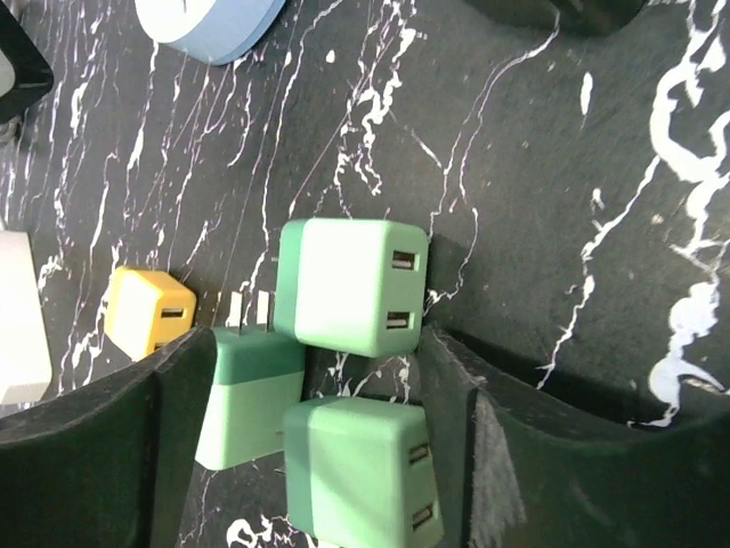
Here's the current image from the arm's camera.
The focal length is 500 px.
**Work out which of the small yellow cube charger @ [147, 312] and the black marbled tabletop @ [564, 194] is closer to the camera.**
The black marbled tabletop is nearer.

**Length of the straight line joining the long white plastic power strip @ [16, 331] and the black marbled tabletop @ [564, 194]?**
approx 0.426 metres

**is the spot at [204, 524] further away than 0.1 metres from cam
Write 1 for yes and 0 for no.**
1

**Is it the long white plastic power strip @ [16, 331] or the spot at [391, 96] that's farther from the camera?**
That's the long white plastic power strip @ [16, 331].

